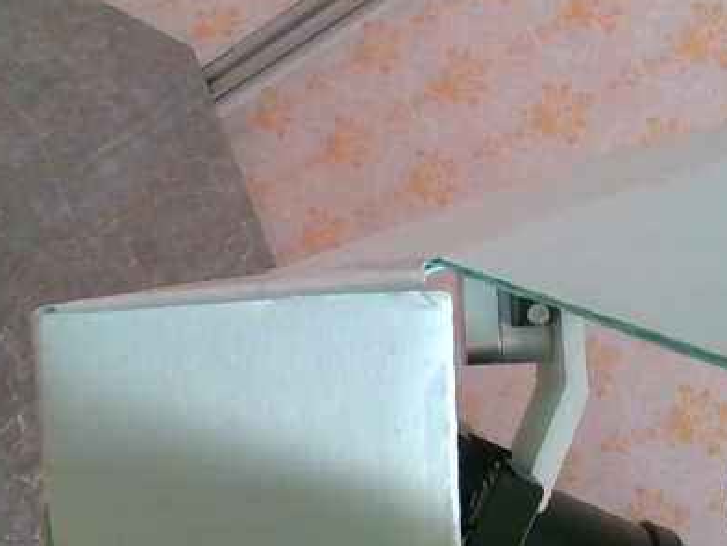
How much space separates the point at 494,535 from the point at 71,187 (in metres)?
0.389

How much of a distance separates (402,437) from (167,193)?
53.9 centimetres

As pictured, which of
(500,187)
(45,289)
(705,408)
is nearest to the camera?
(45,289)

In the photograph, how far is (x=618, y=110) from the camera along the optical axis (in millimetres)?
657

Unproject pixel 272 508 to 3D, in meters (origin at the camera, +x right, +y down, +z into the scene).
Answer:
(-0.008, 0.022, 0.066)

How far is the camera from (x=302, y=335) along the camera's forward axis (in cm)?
6.7

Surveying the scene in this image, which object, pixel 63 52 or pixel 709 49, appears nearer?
pixel 63 52

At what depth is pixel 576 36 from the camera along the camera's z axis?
2.209ft

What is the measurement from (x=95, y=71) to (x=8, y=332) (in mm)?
267

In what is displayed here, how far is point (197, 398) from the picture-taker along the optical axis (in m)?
0.065

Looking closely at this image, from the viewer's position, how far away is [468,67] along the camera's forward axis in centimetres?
70.8

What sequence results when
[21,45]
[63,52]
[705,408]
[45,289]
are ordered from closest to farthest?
[45,289] < [21,45] < [63,52] < [705,408]

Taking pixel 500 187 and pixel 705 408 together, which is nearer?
pixel 705 408

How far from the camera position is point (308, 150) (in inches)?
30.13

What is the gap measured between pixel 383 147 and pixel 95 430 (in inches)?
26.98

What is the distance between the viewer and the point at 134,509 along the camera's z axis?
0.064 metres

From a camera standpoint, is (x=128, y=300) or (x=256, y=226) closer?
(x=128, y=300)

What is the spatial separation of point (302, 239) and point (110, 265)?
1.026 ft

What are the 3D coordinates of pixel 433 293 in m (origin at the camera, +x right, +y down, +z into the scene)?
(0.006, 0.002, 0.070)

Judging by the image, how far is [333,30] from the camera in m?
0.750

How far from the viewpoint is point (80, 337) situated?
2.54 inches

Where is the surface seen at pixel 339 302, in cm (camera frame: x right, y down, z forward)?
(-0.2, 0.3, 6.8)
